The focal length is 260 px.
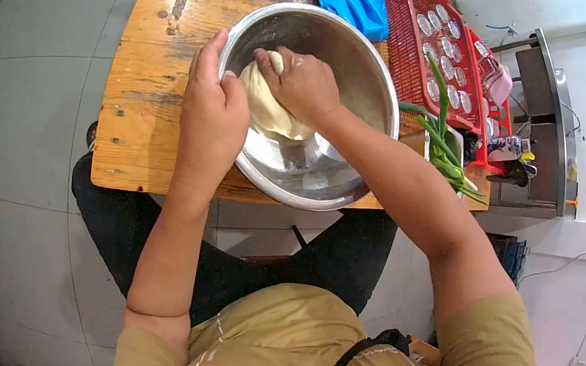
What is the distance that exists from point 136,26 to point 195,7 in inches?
3.91

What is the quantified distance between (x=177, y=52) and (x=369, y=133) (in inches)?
11.42

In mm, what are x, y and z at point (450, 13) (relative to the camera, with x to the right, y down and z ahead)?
(458, -471, 503)

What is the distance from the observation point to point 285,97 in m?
0.325

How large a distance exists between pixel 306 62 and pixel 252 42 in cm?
8.4

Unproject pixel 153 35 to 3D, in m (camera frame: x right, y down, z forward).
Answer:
(-0.203, -0.214, 0.288)

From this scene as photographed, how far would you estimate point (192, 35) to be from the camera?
314mm

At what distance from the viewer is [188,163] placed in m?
0.204

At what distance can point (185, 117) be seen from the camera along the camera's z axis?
208 millimetres

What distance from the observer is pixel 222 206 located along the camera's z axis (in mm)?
923

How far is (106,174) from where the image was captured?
26.9 cm

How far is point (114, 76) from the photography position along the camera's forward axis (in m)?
0.267

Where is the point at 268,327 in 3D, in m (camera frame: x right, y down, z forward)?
(-0.031, 0.196, 0.307)

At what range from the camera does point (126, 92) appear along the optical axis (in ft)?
0.914

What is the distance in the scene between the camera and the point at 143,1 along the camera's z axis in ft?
0.895
